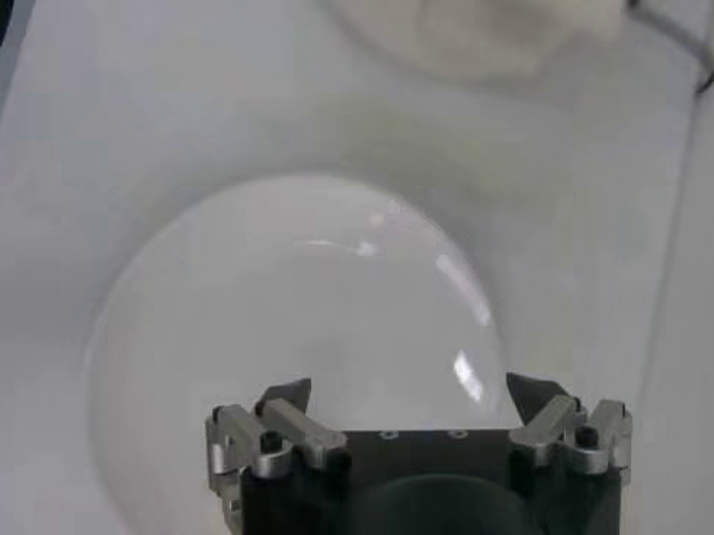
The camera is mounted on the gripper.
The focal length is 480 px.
Q: what depth is point (74, 230) at
[inches] Reply in plain English.
A: The camera is separated from point (74, 230) by 13.7 inches.
Q: what depth is point (516, 163) at
[inches] Reply in plain English.
A: The camera is separated from point (516, 163) by 17.2 inches.
Q: what depth is point (575, 384) at
[inches] Reply in plain English.
A: The camera is separated from point (575, 384) by 17.7 inches.
Q: what depth is point (652, 111) at
[inches] Reply in plain English.
A: The camera is separated from point (652, 111) by 18.8 inches.
Q: what depth is point (83, 253) at
[inches] Reply in plain English.
A: The camera is separated from point (83, 253) by 13.7 inches.
Q: what depth is point (67, 162) at
[inches] Reply in plain English.
A: The camera is separated from point (67, 162) by 13.7 inches.
